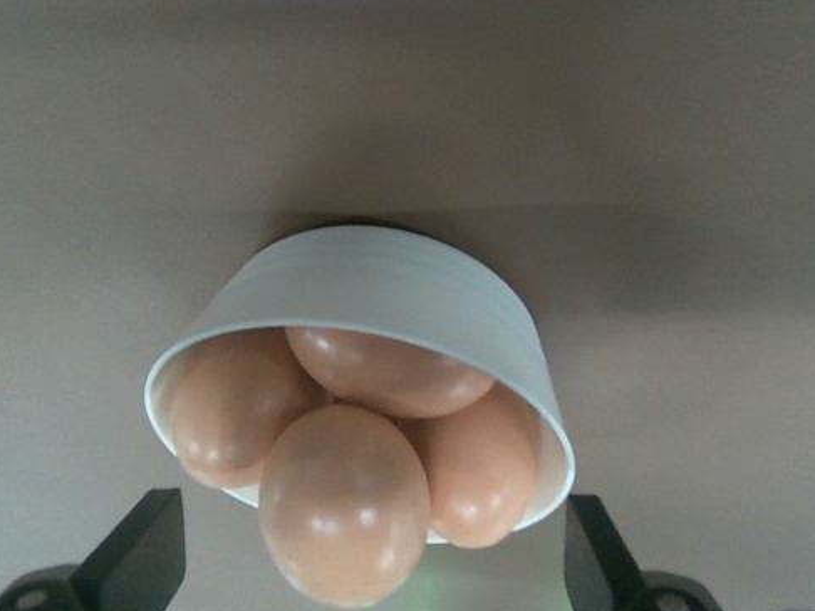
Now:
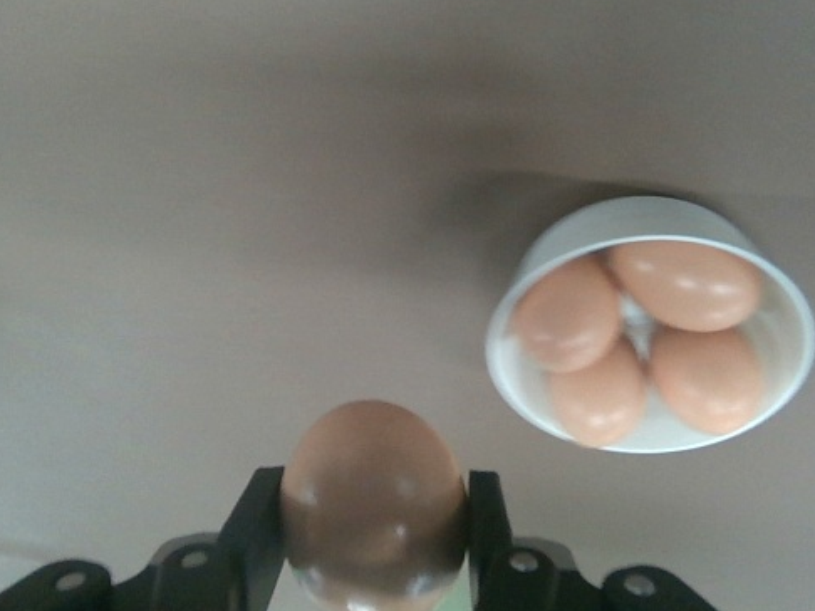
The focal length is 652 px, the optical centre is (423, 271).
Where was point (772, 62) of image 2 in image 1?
[430, 27]
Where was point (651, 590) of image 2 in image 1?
on the gripper
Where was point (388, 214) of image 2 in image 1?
[59, 275]
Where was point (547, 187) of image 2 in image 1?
[219, 228]
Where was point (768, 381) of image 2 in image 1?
[545, 469]
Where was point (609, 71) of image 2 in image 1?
[211, 70]
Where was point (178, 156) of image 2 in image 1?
out of view
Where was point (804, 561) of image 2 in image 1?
[730, 589]
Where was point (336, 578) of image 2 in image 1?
moved
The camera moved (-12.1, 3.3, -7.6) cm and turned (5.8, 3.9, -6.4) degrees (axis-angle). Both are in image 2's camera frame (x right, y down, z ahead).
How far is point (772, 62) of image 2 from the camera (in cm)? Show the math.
Same point in image 1: (430, 27)
Lens distortion: small
Without the rotation = (430, 27) rotated by (-5.8, -3.9, 6.4) degrees = (409, 99)
Shift in x = 409 - 772 = -363 px
Pixels from centre = 409 - 423 = -14 px
Depth = (focal length * move right - pixels from centre * move ahead) / shift = (652 * (-12.1) - (-14) * (-7.6)) / (-363) = (-7889.2 - 106.4) / (-363) = -7995.6 / (-363) = 22.0 cm
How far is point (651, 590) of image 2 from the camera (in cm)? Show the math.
Same point in image 1: it moves with the camera, so can't triangulate
Depth ≈ 10.5 cm
